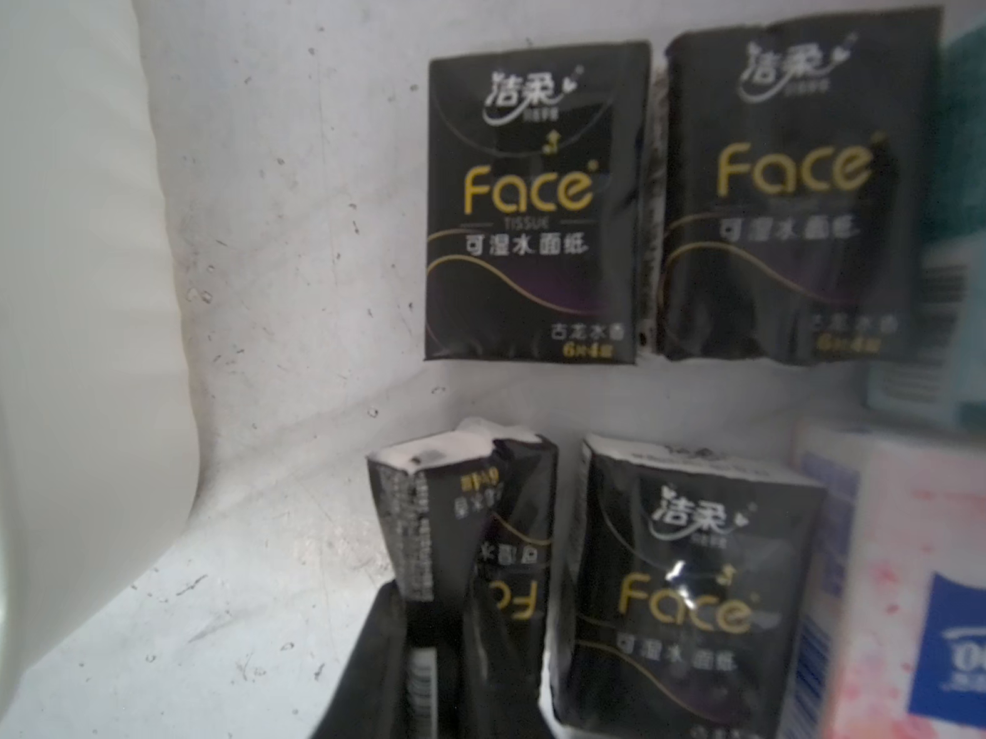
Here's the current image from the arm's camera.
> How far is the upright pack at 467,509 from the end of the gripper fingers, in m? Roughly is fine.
About 0.03 meters from the upright pack at 467,509.
